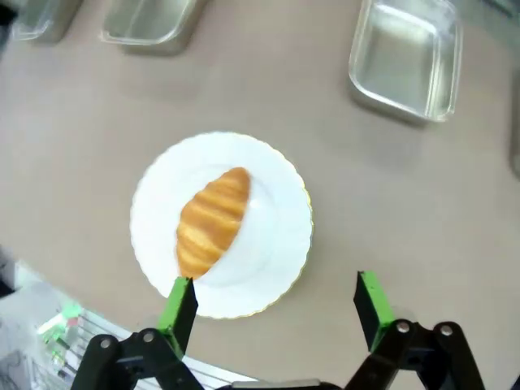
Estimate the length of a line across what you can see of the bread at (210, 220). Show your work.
True size ≈ 6.5 cm
Endpoints: (182, 210), (238, 231)
Size in pixels = √((238 − 182)² + (231 − 210)²) = 60 px
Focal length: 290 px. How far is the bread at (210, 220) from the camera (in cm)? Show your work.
Depth = focal length × true size ÷ size in pixels = 290 × 6.5 ÷ 60 = 31.4 cm
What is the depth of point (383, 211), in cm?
33.1
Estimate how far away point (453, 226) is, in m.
0.32
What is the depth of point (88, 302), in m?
0.38
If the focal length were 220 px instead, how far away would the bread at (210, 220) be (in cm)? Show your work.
Depth = focal length × true size ÷ size in pixels = 220 × 6.5 ÷ 60 = 23.8 cm
